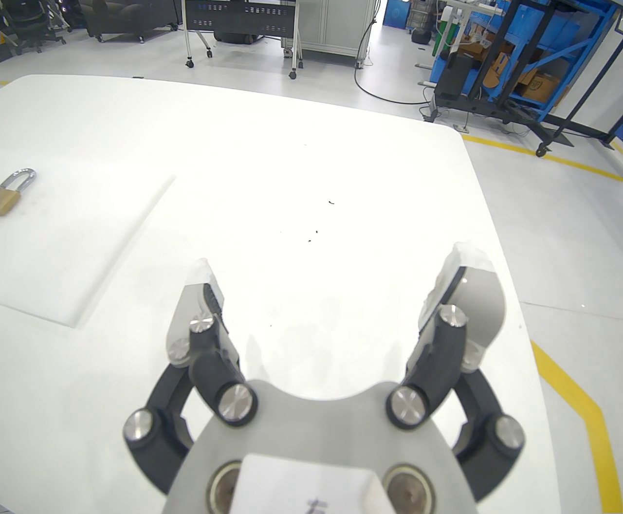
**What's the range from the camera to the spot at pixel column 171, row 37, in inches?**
111.9 in

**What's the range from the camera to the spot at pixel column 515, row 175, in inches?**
59.6 in

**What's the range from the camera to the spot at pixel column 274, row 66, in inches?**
94.4 in

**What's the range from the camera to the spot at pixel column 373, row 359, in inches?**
7.6 in

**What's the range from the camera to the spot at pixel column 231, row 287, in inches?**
8.5 in

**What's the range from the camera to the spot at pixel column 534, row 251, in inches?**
43.4 in

